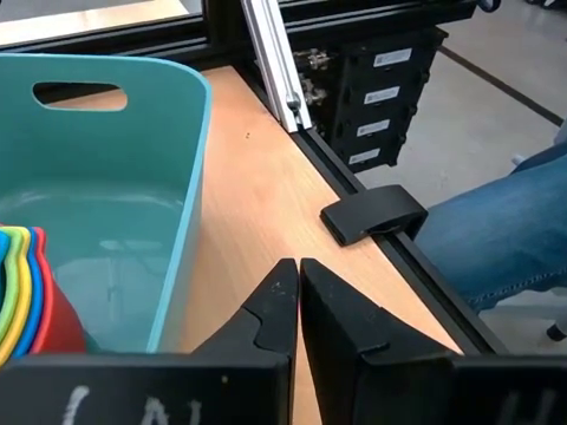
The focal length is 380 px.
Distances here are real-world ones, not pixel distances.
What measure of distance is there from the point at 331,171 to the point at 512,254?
14.19 inches

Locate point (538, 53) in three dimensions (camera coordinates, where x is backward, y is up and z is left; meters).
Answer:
(-2.105, 0.847, -1.353)

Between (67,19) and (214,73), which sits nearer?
(214,73)

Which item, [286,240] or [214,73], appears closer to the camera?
[286,240]

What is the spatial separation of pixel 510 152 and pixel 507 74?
2.217 ft

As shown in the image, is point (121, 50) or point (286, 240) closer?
point (286, 240)

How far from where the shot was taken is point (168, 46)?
0.326 m

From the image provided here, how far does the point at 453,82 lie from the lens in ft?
6.122

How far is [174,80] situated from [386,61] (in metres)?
0.296

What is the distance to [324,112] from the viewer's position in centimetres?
43.2

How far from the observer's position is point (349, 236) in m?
0.207

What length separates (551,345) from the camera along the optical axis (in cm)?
93.9

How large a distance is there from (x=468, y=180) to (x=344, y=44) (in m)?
1.158

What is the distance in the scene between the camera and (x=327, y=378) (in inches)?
3.13

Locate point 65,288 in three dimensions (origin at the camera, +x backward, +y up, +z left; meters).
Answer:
(-0.180, -0.037, 0.107)

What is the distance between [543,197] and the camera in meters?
0.504

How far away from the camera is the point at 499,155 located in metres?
1.479

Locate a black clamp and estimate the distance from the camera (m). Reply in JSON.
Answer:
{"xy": [375, 215], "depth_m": 0.216}
